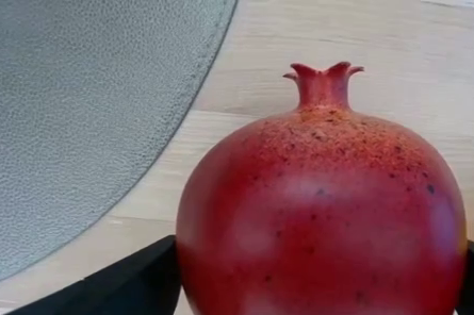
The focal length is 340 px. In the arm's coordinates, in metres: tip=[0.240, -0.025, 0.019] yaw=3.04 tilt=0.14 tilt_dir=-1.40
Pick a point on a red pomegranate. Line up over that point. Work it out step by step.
Red pomegranate: at (323, 230)
Going straight down, the gripper lands at: (317, 247)
Gap right in the picture ~ -0.001 m
Gap up in the picture ~ 0.020 m
Picture right, in the arm's axes = (cos(yaw), sin(yaw)) = (cos(3.04), sin(3.04)) = (-0.995, 0.101)
Picture up, in the arm's axes = (-sin(yaw), cos(yaw)) = (-0.101, -0.995)
Move = gap right * picture right + gap up * picture up = -0.001 * (-0.995, 0.101) + 0.020 * (-0.101, -0.995) = (-0.001, -0.020) m
Target = tip + move = (0.240, -0.025) + (-0.001, -0.020) = (0.239, -0.045) m
Distance to move = sqrt((-0.001)**2 + (-0.020)**2) = 0.02002 m
Lined up before moving (within 0.02 m)? 0.02002 >= 0.02, so no
